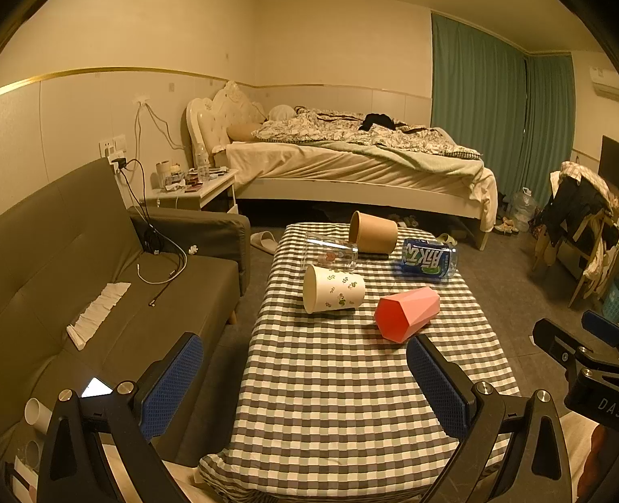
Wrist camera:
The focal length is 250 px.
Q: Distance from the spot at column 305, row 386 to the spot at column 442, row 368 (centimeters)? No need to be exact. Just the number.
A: 23
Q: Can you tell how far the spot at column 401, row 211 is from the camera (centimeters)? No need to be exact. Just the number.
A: 170
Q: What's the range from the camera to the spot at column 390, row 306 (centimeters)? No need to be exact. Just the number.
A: 32
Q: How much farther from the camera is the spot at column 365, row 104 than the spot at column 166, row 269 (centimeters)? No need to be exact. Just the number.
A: 169
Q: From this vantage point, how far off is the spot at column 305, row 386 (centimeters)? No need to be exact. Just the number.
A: 27
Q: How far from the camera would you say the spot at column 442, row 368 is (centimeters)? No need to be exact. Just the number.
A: 8
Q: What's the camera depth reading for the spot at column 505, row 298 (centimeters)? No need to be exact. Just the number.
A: 112
